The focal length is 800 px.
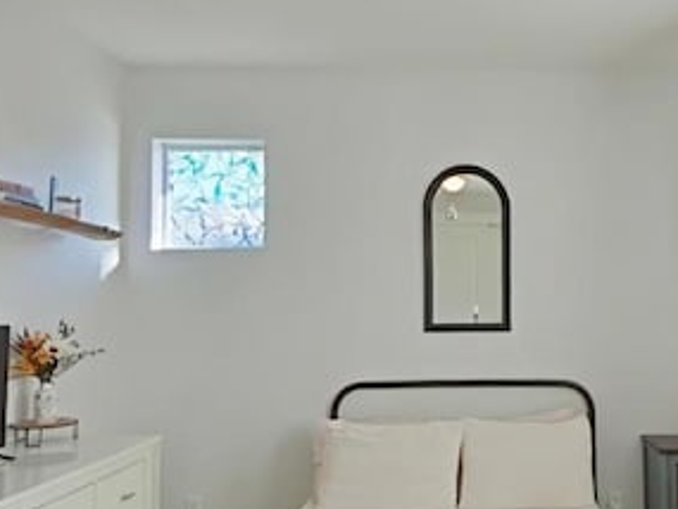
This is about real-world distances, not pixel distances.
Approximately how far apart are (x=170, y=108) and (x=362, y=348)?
1577 millimetres

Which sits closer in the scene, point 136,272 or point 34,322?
point 34,322

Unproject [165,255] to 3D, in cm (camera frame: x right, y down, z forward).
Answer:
(-85, 2, 429)

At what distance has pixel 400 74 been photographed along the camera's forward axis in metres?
4.18

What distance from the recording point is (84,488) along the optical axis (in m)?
2.87

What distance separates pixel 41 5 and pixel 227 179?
1159mm

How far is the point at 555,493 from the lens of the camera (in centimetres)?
338

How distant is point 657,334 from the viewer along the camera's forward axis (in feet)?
12.7

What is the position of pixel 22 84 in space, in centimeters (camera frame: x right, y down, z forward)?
(-121, -66, 348)

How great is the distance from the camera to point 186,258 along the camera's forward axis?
168 inches

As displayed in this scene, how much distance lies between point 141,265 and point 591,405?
2377mm

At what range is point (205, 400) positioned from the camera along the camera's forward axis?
4184mm

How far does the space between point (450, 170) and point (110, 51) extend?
5.66ft

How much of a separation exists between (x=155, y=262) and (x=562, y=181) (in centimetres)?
211

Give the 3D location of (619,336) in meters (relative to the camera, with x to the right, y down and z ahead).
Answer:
(1.43, 0.42, 3.89)

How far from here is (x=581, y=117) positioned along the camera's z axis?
4021 mm

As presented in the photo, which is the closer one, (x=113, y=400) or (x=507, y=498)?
(x=507, y=498)

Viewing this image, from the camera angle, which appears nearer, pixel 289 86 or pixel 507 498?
pixel 507 498

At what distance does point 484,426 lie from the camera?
3.65 m

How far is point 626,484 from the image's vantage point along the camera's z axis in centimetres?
381

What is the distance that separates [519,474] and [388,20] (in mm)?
2057
